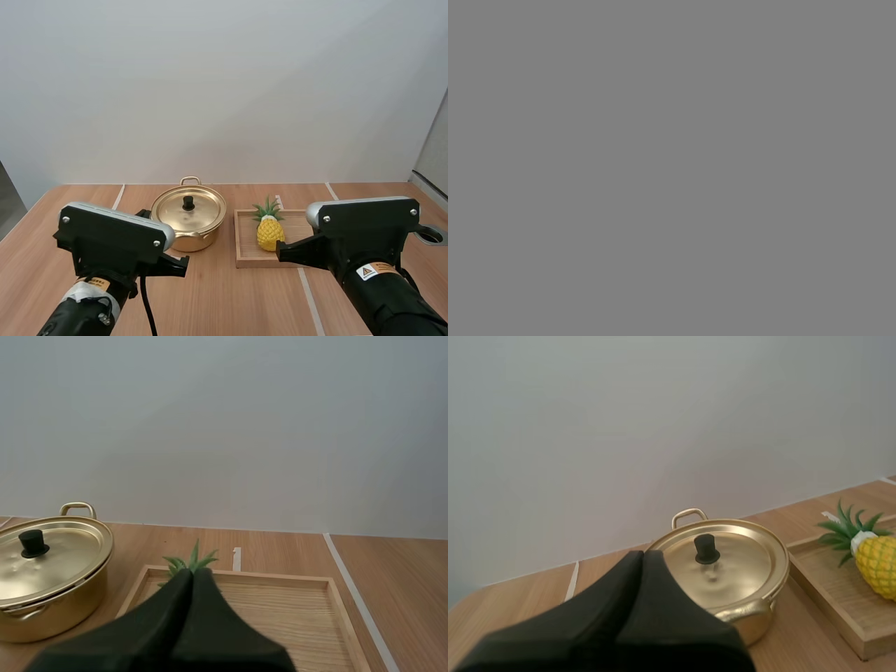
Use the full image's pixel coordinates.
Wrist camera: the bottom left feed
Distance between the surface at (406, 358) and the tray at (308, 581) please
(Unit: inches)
~13.4 inches
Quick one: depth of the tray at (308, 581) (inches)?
~14.3 inches
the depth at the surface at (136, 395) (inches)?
~16.7 inches
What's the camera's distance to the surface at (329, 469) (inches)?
~18.1 inches
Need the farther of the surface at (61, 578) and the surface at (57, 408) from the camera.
the surface at (57, 408)
